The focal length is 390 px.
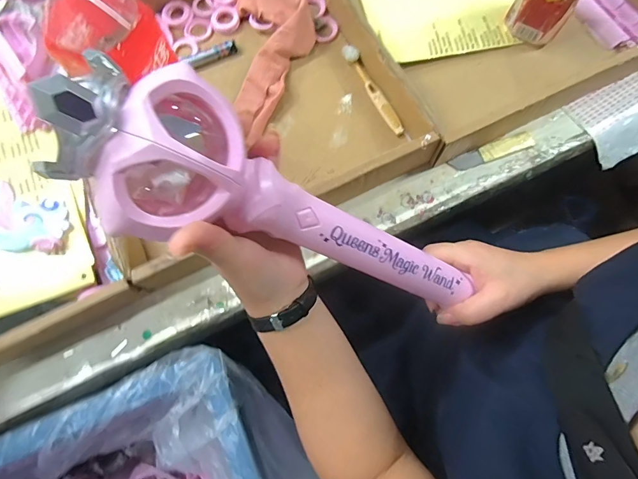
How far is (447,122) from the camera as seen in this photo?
410mm

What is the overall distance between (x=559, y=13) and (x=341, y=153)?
0.291m

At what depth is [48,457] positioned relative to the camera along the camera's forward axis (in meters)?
0.375

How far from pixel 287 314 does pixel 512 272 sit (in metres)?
0.203

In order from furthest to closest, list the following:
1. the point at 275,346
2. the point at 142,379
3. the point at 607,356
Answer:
the point at 142,379 > the point at 275,346 > the point at 607,356

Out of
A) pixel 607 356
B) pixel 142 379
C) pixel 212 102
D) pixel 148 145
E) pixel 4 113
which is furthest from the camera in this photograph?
pixel 4 113

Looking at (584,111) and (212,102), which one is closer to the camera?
(212,102)

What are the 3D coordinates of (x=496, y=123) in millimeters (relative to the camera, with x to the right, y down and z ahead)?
(191, -125, 412)

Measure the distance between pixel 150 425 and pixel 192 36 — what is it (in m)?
0.476

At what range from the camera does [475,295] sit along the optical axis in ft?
1.120

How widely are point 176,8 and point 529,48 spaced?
465 mm

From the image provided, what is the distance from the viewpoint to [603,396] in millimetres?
223

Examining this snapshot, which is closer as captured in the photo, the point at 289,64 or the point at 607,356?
the point at 607,356

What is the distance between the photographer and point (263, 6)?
490 mm

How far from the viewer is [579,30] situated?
49.0 centimetres

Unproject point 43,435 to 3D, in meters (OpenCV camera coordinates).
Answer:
(-0.258, 0.184, 0.365)

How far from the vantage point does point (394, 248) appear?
30.2cm

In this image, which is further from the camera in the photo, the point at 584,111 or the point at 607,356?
the point at 584,111

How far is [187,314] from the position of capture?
1.348 feet

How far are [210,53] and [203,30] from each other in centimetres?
4.9

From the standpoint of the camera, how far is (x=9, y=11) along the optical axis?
0.438m

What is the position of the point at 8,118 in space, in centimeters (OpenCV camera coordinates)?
(-35.6, -13.9, 44.2)

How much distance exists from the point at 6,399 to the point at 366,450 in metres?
0.364
